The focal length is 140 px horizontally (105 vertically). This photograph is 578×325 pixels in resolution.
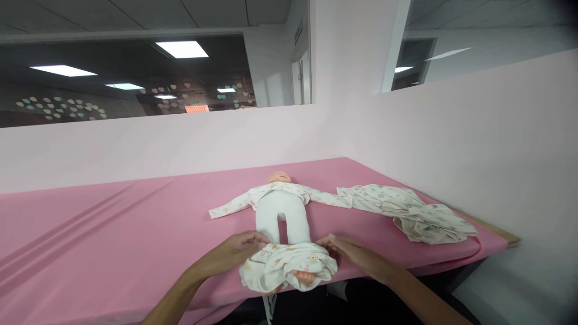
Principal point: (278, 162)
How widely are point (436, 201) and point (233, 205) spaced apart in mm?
712

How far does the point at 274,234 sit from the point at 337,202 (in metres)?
0.275

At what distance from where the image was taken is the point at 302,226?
0.378 m

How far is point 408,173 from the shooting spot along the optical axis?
3.389 ft

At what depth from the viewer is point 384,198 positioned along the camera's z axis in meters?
0.505

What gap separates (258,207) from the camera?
0.462 metres

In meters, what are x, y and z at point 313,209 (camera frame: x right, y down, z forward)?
(0.120, 0.218, 0.500)

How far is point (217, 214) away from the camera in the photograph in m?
0.522

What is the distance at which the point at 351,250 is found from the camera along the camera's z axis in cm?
27.3

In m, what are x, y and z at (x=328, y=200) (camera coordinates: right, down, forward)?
(0.177, 0.187, 0.522)

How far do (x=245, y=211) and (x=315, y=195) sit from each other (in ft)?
0.892

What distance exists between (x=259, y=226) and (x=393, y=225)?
38.2cm

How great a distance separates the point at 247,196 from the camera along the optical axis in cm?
53.6

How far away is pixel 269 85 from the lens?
6.364ft

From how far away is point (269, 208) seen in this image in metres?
0.446

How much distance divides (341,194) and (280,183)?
0.274 meters

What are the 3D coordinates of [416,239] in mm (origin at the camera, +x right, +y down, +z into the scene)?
(340, 254, 359)
